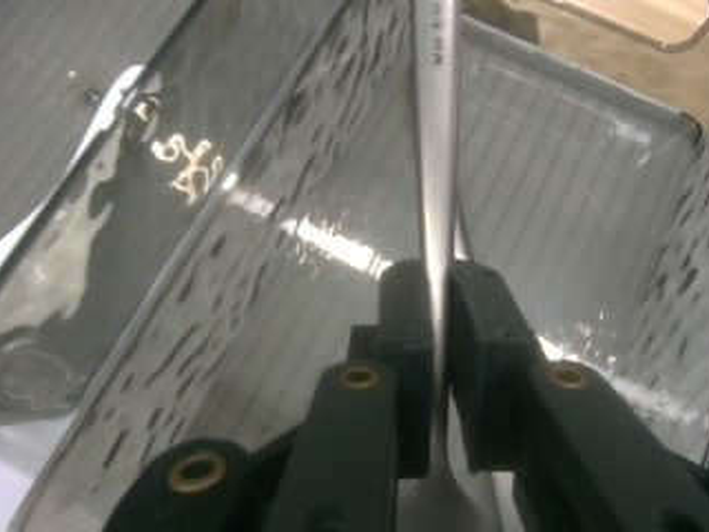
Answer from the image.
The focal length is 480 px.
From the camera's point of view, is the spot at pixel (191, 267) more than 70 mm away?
Yes
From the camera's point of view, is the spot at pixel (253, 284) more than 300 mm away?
No
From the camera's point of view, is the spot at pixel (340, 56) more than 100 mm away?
Yes
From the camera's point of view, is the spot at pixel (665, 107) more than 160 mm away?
Yes
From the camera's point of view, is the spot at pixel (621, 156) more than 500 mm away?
No
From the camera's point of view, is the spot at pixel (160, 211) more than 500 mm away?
No
